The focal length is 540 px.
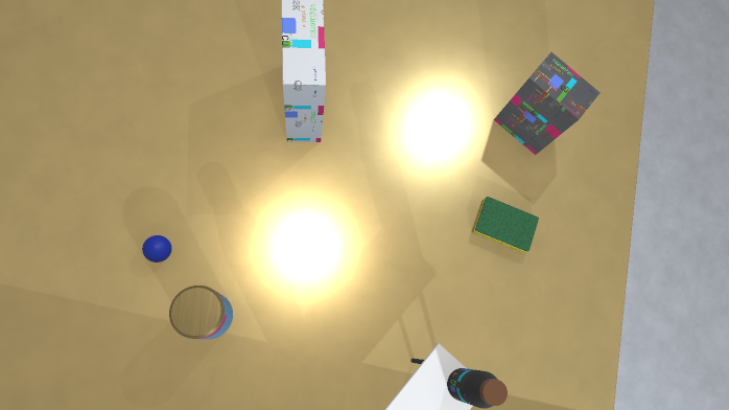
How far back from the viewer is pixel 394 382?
87.5cm

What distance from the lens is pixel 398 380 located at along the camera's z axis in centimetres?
87.6

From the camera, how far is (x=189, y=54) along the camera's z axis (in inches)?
38.43

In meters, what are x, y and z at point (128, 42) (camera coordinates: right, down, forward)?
(-0.407, -0.281, 0.969)

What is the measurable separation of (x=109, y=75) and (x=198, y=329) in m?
0.482

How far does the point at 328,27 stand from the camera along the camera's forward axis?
1.021 metres

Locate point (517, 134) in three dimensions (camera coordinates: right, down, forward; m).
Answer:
(0.283, -0.130, 0.993)

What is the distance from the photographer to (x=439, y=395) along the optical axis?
0.749 m

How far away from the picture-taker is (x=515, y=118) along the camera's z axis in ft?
3.150

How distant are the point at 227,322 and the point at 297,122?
327 mm

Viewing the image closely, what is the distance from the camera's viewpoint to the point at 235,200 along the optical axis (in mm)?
921

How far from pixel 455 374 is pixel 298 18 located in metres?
0.541

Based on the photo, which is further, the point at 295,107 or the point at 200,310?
the point at 295,107

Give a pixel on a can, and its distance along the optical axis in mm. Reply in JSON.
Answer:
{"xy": [201, 313], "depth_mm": 764}

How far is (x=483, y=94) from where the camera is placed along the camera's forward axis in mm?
1023

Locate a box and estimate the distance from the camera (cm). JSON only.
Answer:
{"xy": [546, 105], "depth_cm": 87.2}

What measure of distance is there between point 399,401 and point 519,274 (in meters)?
0.337
